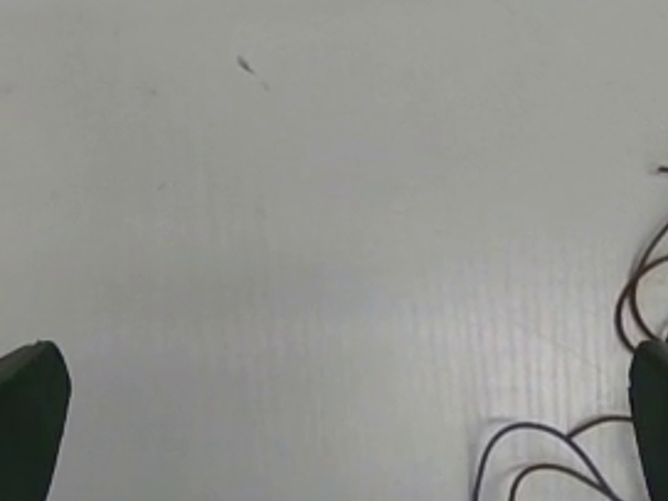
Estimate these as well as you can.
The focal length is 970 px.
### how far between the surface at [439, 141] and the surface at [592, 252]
Around 6.5 cm.

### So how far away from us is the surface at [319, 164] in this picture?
Roughly 33.3 cm.

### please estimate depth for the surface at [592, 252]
About 32.8 cm from the camera.

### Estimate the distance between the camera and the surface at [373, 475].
Looks like 31.9 cm.

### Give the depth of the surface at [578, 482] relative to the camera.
Roughly 31.8 cm.

